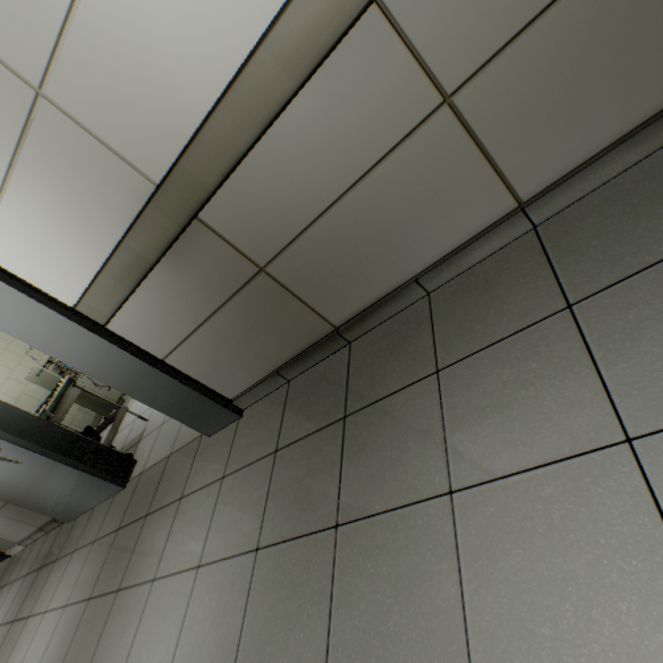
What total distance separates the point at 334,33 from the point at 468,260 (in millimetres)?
970

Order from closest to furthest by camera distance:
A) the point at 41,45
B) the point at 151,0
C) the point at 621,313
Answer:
the point at 621,313, the point at 151,0, the point at 41,45

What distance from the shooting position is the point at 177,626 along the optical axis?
191 centimetres

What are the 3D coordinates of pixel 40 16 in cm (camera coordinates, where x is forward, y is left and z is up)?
(140, 92, 98)

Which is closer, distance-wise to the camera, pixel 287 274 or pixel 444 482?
pixel 444 482

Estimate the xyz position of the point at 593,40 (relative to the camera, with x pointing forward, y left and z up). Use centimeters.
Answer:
(133, -77, 85)

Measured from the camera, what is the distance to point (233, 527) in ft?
6.73

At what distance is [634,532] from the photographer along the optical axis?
0.90 meters

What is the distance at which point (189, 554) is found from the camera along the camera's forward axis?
221 centimetres

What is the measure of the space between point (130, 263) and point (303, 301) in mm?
820

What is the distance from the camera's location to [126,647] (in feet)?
7.00

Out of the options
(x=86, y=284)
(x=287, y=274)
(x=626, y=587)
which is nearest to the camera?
(x=626, y=587)

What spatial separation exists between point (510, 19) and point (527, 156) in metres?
0.42

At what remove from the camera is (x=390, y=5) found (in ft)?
4.33

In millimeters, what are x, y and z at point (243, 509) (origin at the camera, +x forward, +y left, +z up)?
(2079, 450, -913)

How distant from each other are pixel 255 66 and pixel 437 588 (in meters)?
1.66

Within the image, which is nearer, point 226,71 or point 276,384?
point 226,71

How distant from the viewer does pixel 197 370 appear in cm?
255

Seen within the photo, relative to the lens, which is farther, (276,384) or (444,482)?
(276,384)

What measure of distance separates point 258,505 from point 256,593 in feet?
1.40

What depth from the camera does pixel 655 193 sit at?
4.60 ft

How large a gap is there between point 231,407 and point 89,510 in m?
2.66

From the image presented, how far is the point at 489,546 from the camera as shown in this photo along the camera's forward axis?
1.10 m
